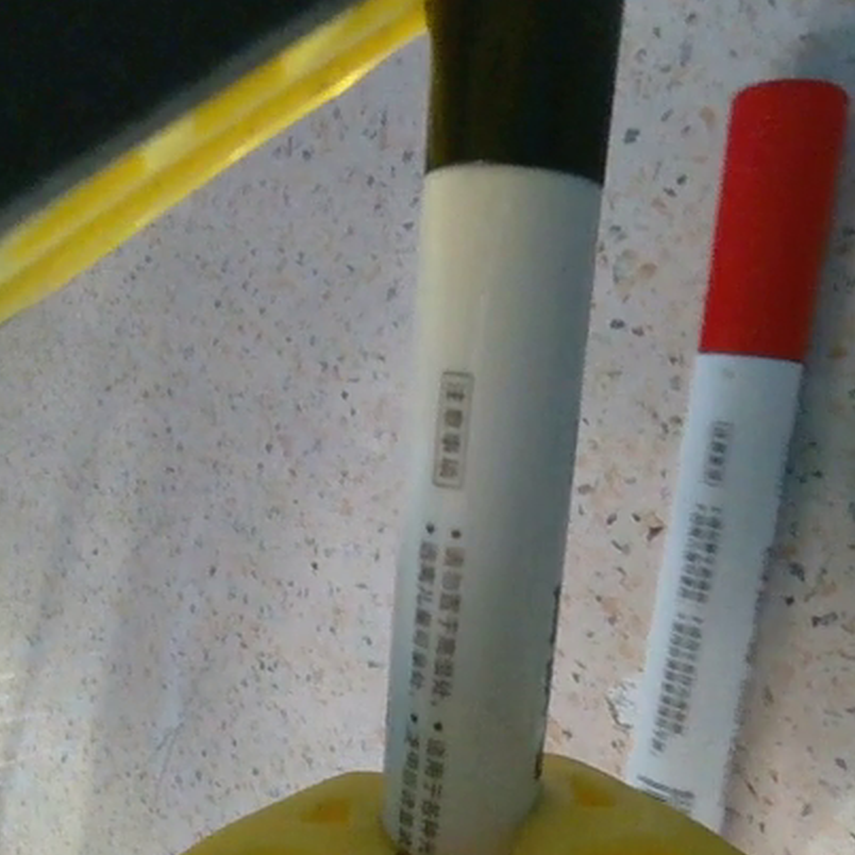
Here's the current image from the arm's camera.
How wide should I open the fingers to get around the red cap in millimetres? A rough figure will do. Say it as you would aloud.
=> fifteen millimetres
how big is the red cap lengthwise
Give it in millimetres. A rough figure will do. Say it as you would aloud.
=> thirty-seven millimetres
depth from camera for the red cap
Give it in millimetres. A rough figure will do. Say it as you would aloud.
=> one hundred fifteen millimetres
